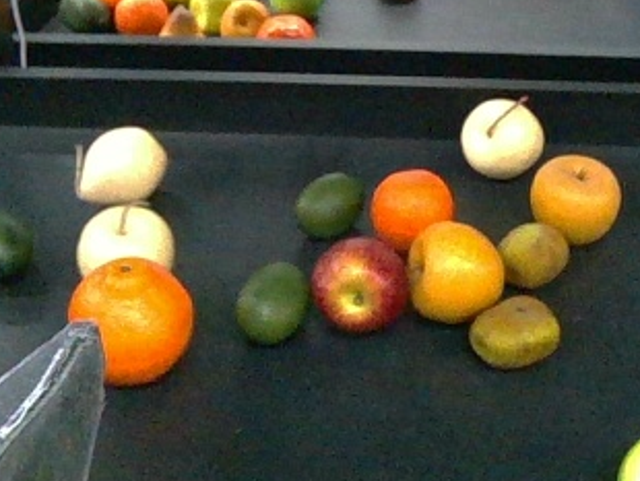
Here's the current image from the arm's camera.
Report the depth value at the spot at pixel 203,234. In cm, please. Tell me briefly. 83.3 centimeters or so.
Tell me: the spot at pixel 554,368 or the spot at pixel 36,219, which is nearer the camera? Answer in a sentence. It looks like the spot at pixel 554,368 is nearer.
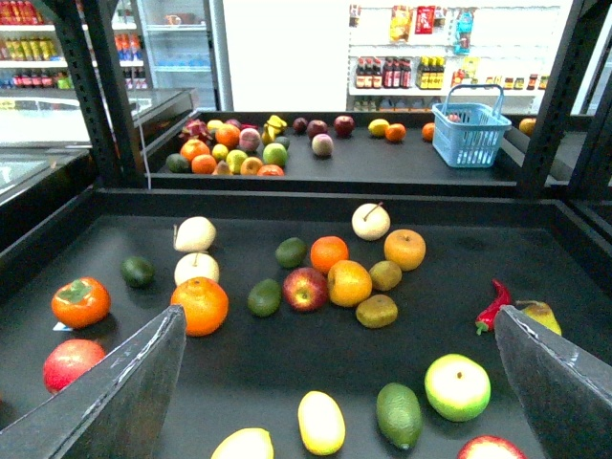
Report the depth value at the spot at pixel 418,243. In cm, please. Tell me briefly. 79.6 centimeters or so.
Tell me: the spot at pixel 123,97 or the spot at pixel 453,436, which is nearer the camera? Answer in a sentence. It looks like the spot at pixel 453,436 is nearer.
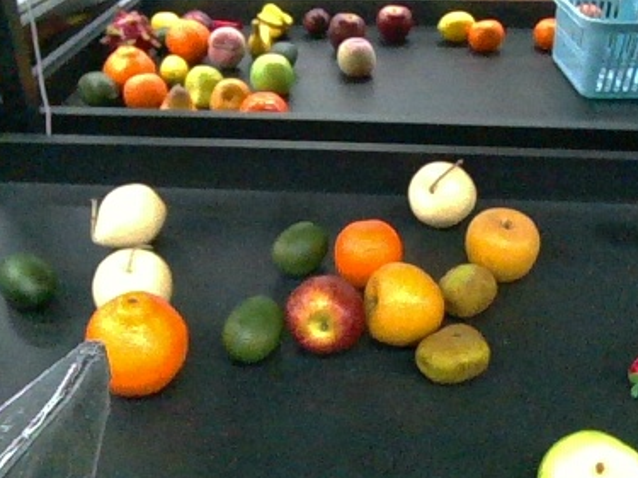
Report the depth value at the spot at pixel 582,250. In cm, please. Tell me briefly. 85.9 centimeters or so.
Tell me: the spot at pixel 478,256 or the spot at pixel 164,375, which is nearer the camera? Answer in a sentence. It looks like the spot at pixel 164,375 is nearer.
